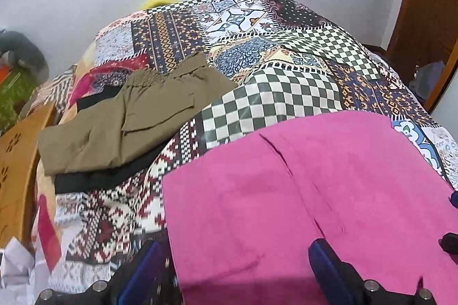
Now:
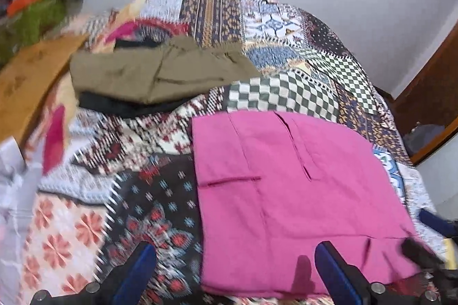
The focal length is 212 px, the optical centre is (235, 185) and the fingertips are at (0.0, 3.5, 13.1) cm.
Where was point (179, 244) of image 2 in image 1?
out of view
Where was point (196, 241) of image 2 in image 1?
out of view
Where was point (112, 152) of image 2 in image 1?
[104, 232]
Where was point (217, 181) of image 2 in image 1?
[201, 283]
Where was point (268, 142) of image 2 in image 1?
[257, 192]
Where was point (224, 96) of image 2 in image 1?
[198, 129]
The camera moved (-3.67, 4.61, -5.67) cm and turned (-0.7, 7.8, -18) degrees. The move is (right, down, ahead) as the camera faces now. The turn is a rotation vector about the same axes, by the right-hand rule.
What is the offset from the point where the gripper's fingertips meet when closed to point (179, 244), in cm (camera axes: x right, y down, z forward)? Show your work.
Match in image 1: out of view, so can't triangulate
Estimated depth ≈ 15.2 cm
Right of the camera ≈ -4.3 cm
Down from the camera ≈ 4.4 cm
From the fingertips = (right, down, depth) - fingertips = (-4.3, 4.4, 15.2) - (0.0, 3.5, 13.1) = (-4.3, 0.9, 2.1) cm
Between the fingers? no
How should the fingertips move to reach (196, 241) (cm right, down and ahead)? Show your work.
Match in image 1: out of view, so can't triangulate
Estimated depth ≈ 15.3 cm
Right of the camera ≈ -2.9 cm
Down from the camera ≈ 4.2 cm
From the fingertips = (right, down, depth) - fingertips = (-2.9, 4.2, 15.3) - (0.0, 3.5, 13.1) = (-2.9, 0.7, 2.2) cm
Between the fingers? no
